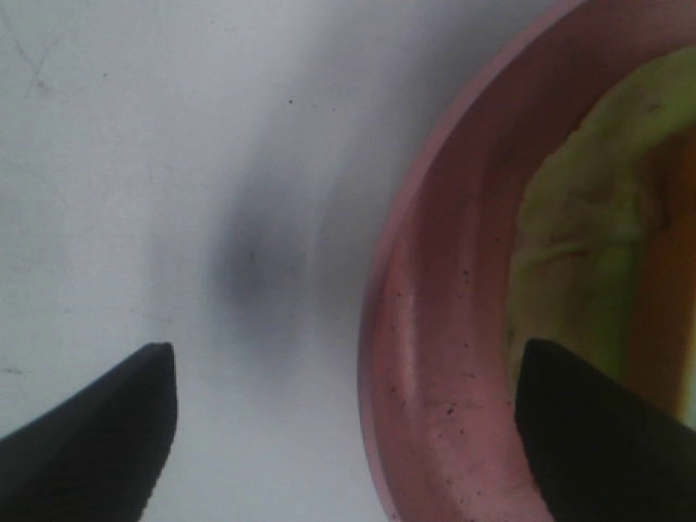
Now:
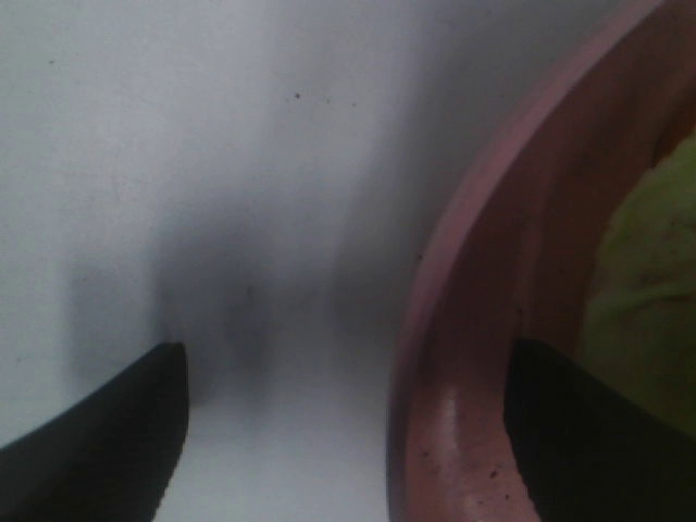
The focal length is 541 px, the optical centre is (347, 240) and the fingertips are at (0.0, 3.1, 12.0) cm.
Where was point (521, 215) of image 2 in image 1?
[463, 194]
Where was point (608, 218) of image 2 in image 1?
[522, 192]
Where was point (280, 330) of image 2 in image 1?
[274, 287]
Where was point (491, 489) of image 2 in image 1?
[448, 424]
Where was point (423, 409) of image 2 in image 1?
[389, 349]
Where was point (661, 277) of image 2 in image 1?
[564, 237]
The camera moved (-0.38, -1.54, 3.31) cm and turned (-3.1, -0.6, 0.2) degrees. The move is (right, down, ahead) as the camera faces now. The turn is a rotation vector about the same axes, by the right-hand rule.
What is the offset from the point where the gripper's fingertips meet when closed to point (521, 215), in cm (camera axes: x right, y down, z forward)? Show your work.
Same point in image 1: (463, 194)
Lens distortion: small
Corrected for the turn = (463, 194) rotated by (3.1, 0.6, -0.2) degrees = (469, 164)
Disparity in x = 469 − 521 = -52 px
Pixels from centre = 469 − 347 = 122 px
Depth = (focal length × move right − pixels from centre × move ahead) / disparity = (541 × (-0.38) − 122 × 3.31) / (-52) = (-205.58 − 403.82) / (-52) = -609.4 / (-52) = 11.7 cm
Right of the camera = (x − centre x) × depth / focal length = (521 − 347) × 11.7 / 541 = 3.8 cm
Down from the camera = (y − centre y) × depth / focal length = (215 − 240) × 11.7 / 541 = -0.5 cm
Offset = (right, down, depth) − fingertips = (3.8, -0.5, 11.7) − (0.0, 3.1, 12.0) = (3.8, -3.6, -0.3) cm
Would closing now pinch that exact spot? no
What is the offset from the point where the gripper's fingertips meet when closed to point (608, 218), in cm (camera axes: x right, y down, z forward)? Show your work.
Same point in image 1: (522, 192)
Lens distortion: small
Corrected for the turn = (522, 192) rotated by (3.1, 0.6, -0.2) degrees = (529, 161)
Disparity in x = 529 − 608 = -79 px
Pixels from centre = 529 − 347 = 182 px
Depth = (focal length × move right − pixels from centre × move ahead) / disparity = (541 × (-0.38) − 182 × 3.31) / (-79) = (-205.58 − 602.42) / (-79) = -808 / (-79) = 10.2 cm
Right of the camera = (x − centre x) × depth / focal length = (608 − 347) × 10.2 / 541 = 4.9 cm
Down from the camera = (y − centre y) × depth / focal length = (218 − 240) × 10.2 / 541 = -0.4 cm
Offset = (right, down, depth) − fingertips = (4.9, -0.4, 10.2) − (0.0, 3.1, 12.0) = (4.9, -3.5, -1.8) cm
Would closing now pinch that exact spot? no
